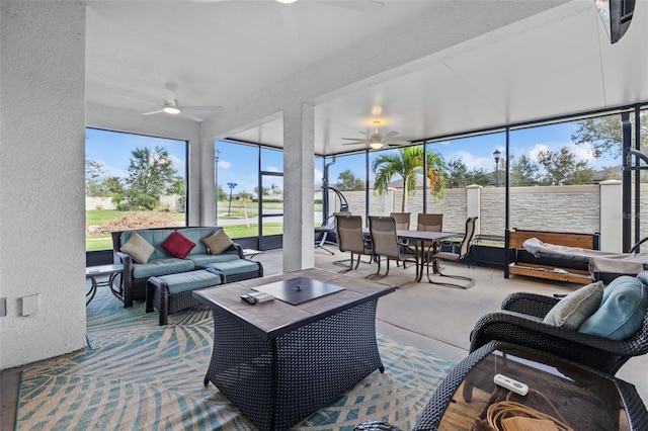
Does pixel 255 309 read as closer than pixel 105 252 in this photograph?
Yes

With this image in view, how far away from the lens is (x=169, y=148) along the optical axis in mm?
6156

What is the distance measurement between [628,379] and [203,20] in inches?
181

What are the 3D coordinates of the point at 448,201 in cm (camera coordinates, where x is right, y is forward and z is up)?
(291, 689, 32)

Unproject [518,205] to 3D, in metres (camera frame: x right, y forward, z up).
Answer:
(3.88, 5.84, 0.19)

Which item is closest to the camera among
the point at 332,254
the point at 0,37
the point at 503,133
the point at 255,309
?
the point at 255,309

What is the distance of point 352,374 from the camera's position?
1.98m

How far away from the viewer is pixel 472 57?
316 cm

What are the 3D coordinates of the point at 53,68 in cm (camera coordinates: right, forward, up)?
(-218, 237, 119)

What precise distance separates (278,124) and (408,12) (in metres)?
3.72

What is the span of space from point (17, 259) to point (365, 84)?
340 cm

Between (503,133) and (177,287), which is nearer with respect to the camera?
(177,287)

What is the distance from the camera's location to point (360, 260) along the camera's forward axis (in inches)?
263

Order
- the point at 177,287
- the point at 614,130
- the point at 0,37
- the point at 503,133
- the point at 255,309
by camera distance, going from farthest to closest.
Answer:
the point at 503,133 → the point at 614,130 → the point at 177,287 → the point at 0,37 → the point at 255,309

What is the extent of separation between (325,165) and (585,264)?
22.0 feet

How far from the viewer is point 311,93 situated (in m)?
3.62

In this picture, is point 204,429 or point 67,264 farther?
point 67,264

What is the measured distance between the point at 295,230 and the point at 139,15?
2.67 metres

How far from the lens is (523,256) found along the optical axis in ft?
18.7

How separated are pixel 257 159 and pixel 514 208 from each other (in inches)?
238

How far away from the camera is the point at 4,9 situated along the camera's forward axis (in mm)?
2176

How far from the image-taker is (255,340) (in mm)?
1665

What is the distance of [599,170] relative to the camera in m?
4.98
